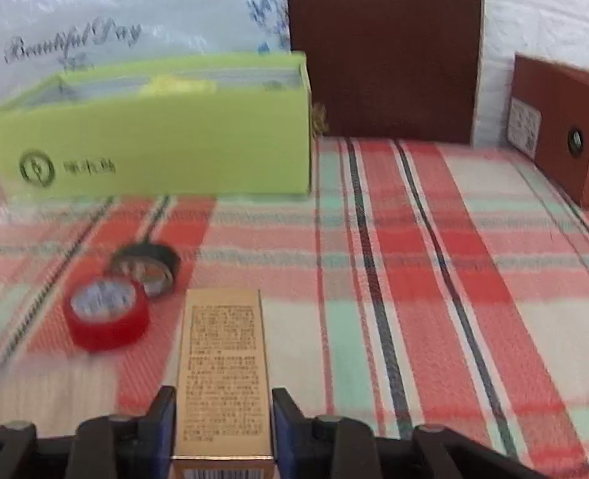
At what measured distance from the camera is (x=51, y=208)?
0.35 meters

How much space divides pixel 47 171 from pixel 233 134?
0.536 feet

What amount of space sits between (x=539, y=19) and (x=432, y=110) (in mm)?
190

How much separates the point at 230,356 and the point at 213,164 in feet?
0.77

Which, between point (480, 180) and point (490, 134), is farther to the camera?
point (490, 134)

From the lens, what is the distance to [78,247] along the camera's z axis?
0.31m

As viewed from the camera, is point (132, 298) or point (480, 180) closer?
point (132, 298)

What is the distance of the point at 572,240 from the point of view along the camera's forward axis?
1.073 feet

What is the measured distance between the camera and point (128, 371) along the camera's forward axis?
0.21 meters

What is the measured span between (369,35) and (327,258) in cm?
27.5

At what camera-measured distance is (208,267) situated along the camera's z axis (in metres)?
0.29

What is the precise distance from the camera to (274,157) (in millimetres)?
350

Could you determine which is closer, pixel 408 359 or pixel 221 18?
pixel 408 359

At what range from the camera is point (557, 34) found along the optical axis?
18.08 inches

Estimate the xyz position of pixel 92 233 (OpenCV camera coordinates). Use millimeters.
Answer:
(-148, -7, 322)

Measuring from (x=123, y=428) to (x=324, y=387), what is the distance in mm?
136

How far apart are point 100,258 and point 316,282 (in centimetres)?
14.4

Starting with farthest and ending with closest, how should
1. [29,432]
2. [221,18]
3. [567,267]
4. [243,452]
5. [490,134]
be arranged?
[490,134], [221,18], [567,267], [243,452], [29,432]

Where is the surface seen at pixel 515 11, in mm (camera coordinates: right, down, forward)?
(264, -265, 451)

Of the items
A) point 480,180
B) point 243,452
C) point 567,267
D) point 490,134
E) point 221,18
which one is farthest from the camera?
point 490,134

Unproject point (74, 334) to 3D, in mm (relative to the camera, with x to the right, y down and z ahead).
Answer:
(-114, 49, 221)

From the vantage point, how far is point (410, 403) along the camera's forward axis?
202 millimetres

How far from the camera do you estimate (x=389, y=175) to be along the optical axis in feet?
1.33
